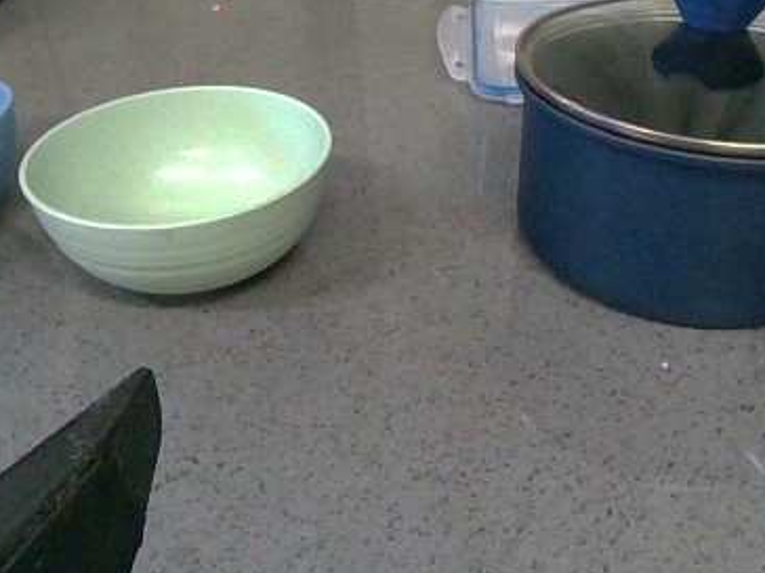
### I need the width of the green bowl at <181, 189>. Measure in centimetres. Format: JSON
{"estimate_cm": 12.4}

